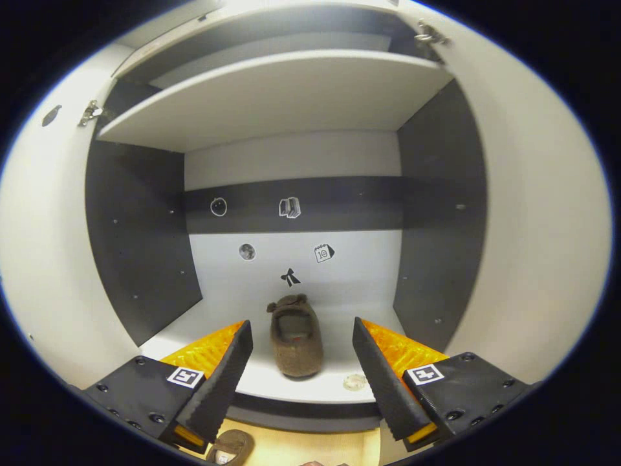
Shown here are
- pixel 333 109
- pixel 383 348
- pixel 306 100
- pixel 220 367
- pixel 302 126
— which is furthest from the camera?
pixel 302 126

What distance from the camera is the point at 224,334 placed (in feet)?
0.36

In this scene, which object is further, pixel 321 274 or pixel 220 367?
pixel 321 274

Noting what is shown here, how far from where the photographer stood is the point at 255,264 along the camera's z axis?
448mm

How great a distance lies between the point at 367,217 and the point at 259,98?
0.31 m

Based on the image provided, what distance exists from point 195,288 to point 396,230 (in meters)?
0.51

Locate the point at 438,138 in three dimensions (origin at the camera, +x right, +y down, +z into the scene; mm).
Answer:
(157, -130, 190)

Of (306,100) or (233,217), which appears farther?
(233,217)

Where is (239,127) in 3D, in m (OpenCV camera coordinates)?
(-0.130, -0.223, 0.318)

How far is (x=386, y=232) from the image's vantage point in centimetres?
40.4

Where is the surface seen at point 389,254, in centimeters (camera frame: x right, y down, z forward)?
(16.8, 5.0, 41.1)

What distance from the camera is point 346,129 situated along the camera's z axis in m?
0.37

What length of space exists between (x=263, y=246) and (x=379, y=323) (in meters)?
0.31

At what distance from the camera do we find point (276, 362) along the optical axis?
22.4cm

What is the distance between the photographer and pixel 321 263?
0.43m

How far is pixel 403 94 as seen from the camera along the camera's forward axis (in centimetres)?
19.8

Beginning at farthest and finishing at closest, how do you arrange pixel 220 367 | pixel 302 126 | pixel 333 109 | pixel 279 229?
pixel 279 229
pixel 302 126
pixel 333 109
pixel 220 367

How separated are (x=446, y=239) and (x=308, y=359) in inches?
9.43

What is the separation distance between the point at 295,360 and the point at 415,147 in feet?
1.29

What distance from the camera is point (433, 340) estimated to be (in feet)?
0.62

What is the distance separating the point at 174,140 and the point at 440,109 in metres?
0.45

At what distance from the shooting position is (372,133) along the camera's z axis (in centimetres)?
36.7

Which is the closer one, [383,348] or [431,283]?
[383,348]
